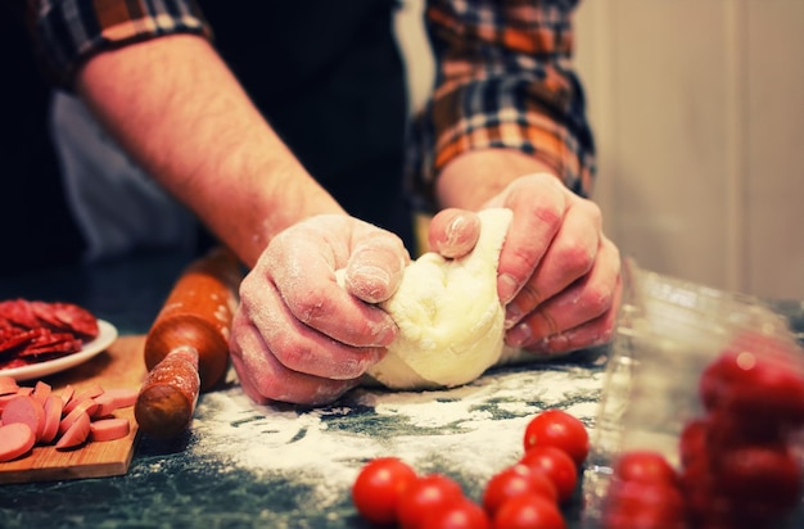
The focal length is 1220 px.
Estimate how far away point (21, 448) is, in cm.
87.6
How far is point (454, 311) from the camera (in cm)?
99.6
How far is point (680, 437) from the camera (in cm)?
74.7
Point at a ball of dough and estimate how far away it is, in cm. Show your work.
Position in the image: (447, 315)
Edge pixels: (409, 388), (505, 209)
Apparent span = sqrt((505 - 409)^2 + (388 - 209)^2) = 203 px
True span: about 16.5 cm
Depth = focal length * true span / apparent span = 1220 * 16.5 / 203 = 99.2 cm
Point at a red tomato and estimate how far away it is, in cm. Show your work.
Position in the image: (760, 476)
Edge pixels: (714, 464), (800, 485)
Apparent span = sqrt((800 - 714)^2 + (485 - 464)^2) = 89 px
True span: about 5.0 cm
Depth = focal length * true span / apparent span = 1220 * 5.0 / 89 = 68.5 cm
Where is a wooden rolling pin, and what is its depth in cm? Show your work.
Position in the image: (189, 343)
Edge pixels: (154, 435), (224, 249)
Apparent span = sqrt((224 - 154)^2 + (435 - 249)^2) = 199 px
True span: about 16.6 cm
Depth = focal length * true span / apparent span = 1220 * 16.6 / 199 = 101.8 cm
